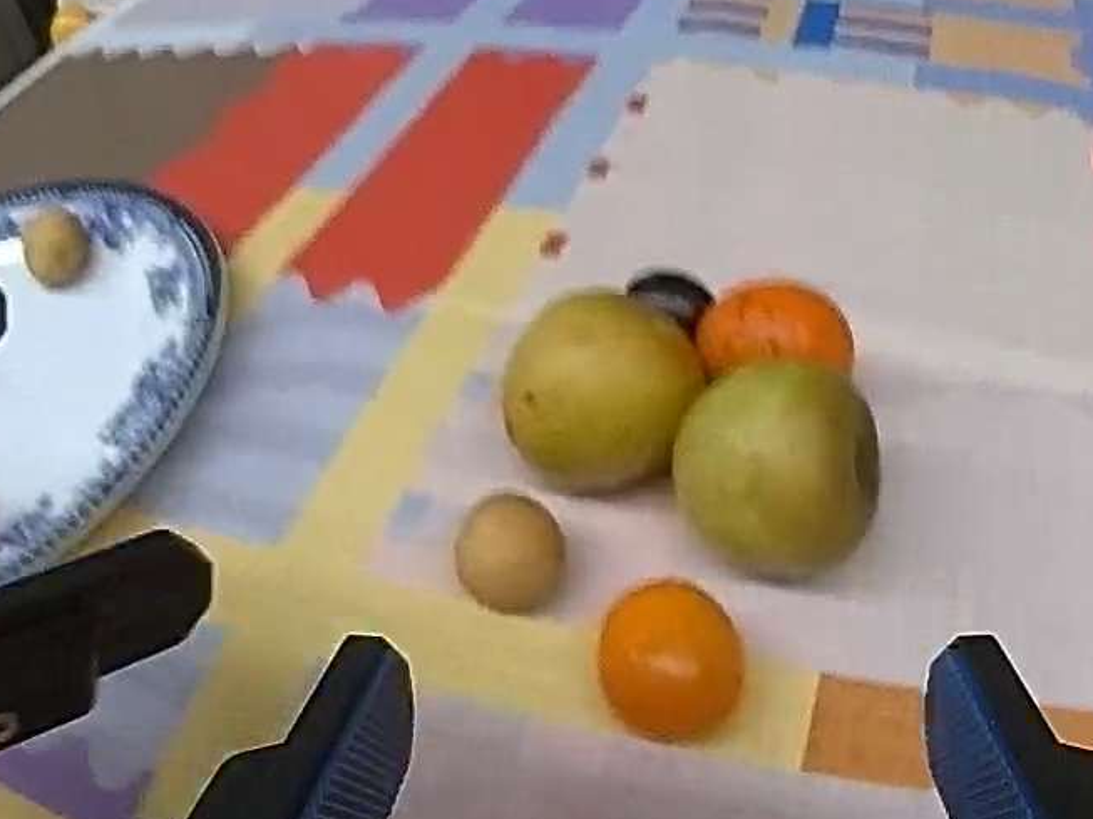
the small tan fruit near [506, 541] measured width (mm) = 25
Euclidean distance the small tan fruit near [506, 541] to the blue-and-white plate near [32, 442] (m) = 0.167
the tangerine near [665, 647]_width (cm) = 3.0
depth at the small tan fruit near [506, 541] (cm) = 22.9
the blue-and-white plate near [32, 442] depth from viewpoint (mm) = 275
